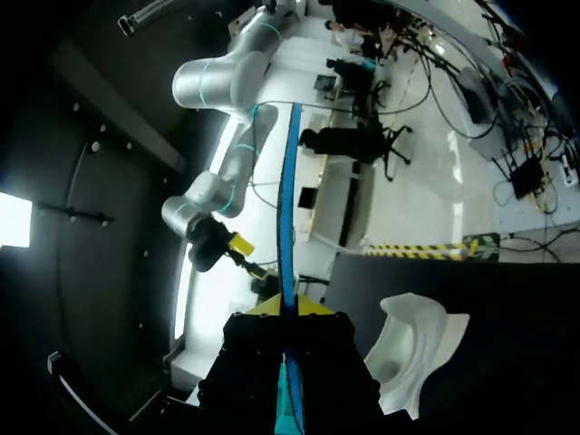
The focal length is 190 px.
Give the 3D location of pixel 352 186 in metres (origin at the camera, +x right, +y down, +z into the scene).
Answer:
(1.106, -0.655, 3.291)

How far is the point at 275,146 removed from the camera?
3359mm

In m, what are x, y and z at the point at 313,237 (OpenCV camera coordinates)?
(0.375, 0.257, 3.191)

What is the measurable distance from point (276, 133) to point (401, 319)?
146.47 inches

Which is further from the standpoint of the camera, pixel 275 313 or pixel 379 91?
pixel 379 91

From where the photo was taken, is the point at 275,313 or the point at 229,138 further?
the point at 229,138

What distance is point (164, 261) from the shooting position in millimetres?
2925

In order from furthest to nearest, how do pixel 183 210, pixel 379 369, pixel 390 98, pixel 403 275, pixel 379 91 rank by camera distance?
pixel 379 91
pixel 390 98
pixel 183 210
pixel 403 275
pixel 379 369

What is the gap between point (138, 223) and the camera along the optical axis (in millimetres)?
2274

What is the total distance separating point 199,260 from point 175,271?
11.312 feet

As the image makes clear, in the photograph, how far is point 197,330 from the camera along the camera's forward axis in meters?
3.003

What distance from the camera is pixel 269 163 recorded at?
331.9cm

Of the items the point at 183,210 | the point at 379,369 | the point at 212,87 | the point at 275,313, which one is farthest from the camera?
the point at 183,210

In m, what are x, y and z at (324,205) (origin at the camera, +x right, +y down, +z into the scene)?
(0.590, -0.299, 3.270)

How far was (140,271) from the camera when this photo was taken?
242.9 centimetres

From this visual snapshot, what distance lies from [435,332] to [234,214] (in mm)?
595

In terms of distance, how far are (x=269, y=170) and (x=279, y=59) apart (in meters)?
3.172

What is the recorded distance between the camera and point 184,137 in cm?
291.3

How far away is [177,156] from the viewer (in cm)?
247.0

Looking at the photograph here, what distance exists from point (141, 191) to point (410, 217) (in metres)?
3.414

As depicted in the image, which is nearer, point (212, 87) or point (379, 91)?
point (212, 87)

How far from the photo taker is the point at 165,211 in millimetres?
470

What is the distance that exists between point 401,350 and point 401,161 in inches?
81.87
